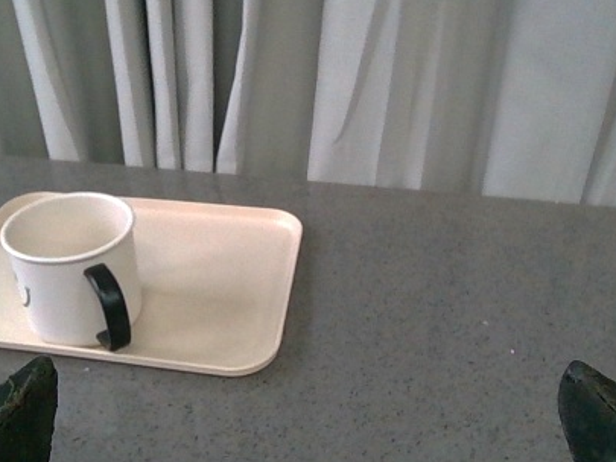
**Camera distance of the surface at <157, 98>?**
659 mm.

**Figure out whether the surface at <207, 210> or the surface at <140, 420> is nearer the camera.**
The surface at <140, 420>.

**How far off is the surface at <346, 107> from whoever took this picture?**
621 mm.

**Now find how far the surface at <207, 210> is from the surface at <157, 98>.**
147 mm.

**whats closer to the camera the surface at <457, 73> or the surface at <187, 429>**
The surface at <187, 429>.

